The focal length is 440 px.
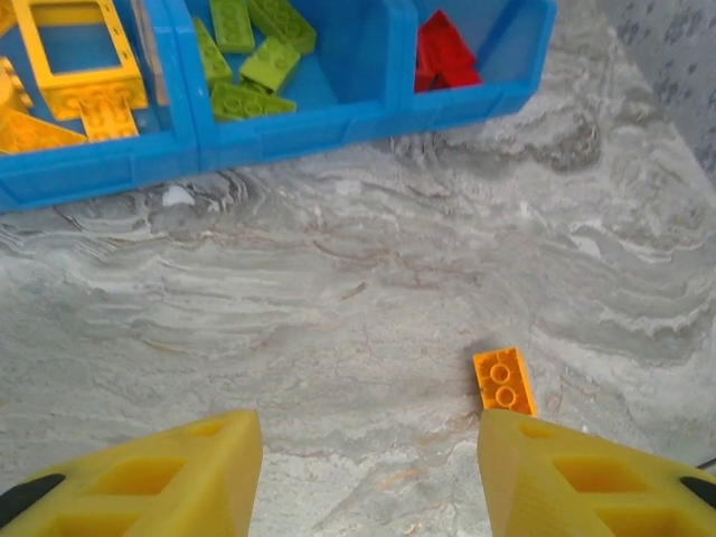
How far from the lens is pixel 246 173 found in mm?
345

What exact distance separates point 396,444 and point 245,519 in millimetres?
223

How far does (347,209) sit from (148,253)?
5.95 inches

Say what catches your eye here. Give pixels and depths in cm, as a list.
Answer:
- blue bin (312, 123): 31.7 cm
- marbled table (336, 280): 32.9 cm

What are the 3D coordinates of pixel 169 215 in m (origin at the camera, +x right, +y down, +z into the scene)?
(-0.139, -0.039, 0.314)

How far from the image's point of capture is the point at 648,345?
387 mm

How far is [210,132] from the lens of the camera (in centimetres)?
28.1

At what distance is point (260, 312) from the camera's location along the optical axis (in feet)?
0.995

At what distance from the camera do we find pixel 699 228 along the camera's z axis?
472 mm

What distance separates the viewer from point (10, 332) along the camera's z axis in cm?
25.7

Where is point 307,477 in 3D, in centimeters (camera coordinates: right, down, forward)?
(-3.5, 12.8, 27.0)

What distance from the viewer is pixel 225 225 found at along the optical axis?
0.322 meters

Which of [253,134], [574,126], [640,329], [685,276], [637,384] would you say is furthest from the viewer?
[574,126]

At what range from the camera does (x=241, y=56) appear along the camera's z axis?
386 mm

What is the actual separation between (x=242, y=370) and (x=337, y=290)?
0.088 meters

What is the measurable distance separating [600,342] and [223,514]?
37.7cm

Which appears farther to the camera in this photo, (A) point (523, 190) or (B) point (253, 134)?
(A) point (523, 190)

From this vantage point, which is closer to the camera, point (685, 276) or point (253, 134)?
point (253, 134)
